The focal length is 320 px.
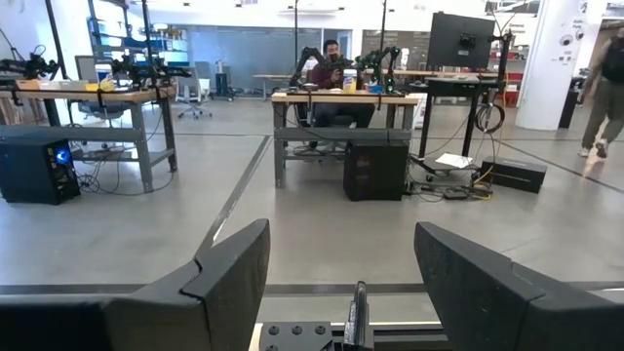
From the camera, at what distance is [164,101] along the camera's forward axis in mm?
2901

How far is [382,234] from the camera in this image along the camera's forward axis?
83.35 inches

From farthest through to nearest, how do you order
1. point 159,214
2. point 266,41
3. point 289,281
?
1. point 266,41
2. point 159,214
3. point 289,281

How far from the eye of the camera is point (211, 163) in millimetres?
3282

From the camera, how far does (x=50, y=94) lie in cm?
240.2

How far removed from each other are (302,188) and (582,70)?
443.5 centimetres

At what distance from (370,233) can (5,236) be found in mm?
2340

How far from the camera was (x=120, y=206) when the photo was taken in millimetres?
2386

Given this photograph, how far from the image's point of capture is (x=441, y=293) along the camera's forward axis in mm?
89

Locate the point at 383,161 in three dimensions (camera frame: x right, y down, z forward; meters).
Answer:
(0.558, -0.141, 2.565)

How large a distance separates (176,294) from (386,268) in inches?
72.40

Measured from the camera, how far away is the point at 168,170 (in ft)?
10.162

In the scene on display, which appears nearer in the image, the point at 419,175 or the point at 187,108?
the point at 419,175

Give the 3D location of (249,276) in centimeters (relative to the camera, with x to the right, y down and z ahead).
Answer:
(-1.7, 2.5, 8.2)

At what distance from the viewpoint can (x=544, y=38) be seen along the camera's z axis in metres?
3.950

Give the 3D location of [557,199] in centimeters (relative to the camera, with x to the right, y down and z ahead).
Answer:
(201.4, 17.1, 259.7)

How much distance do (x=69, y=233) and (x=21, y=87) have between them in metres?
1.372

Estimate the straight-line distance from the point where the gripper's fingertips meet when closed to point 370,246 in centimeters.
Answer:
195.2

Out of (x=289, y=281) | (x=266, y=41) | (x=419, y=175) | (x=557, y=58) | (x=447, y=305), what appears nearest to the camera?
(x=447, y=305)

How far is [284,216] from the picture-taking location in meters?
2.322

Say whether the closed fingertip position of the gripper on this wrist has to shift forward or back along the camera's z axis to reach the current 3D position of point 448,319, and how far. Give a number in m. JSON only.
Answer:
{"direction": "back", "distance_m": 0.024}

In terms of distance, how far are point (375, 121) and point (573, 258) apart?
69.89 inches

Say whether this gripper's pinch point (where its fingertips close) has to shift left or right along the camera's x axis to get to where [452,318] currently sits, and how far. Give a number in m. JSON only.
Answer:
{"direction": "right", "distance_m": 0.027}

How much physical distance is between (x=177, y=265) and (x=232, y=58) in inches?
166.19

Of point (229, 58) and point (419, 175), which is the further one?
point (229, 58)

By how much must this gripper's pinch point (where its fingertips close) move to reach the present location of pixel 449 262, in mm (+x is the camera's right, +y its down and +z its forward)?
(26, 3, -26)
